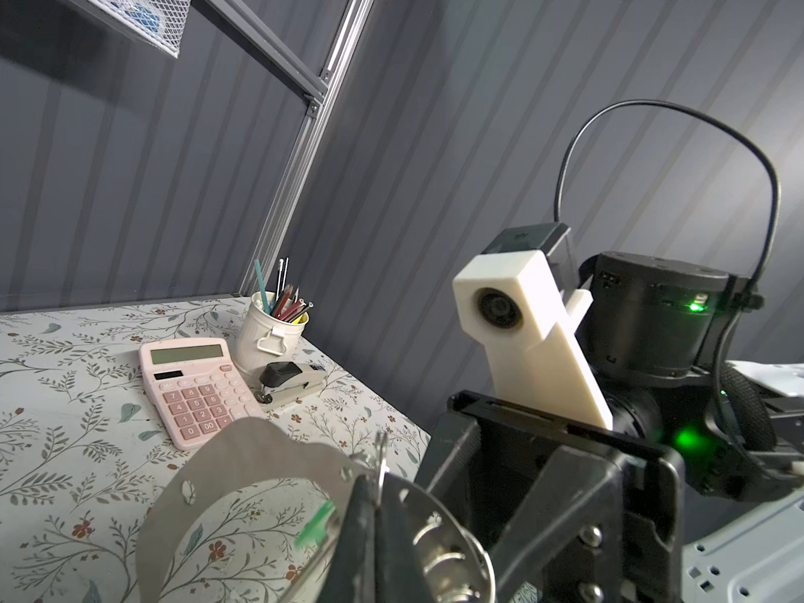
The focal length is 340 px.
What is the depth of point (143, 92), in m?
0.458
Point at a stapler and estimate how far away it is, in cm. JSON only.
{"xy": [290, 380], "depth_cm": 50.3}
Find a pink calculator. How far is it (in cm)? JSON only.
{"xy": [196, 388], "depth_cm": 43.1}
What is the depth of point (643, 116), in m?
0.533
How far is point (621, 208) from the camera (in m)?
0.553
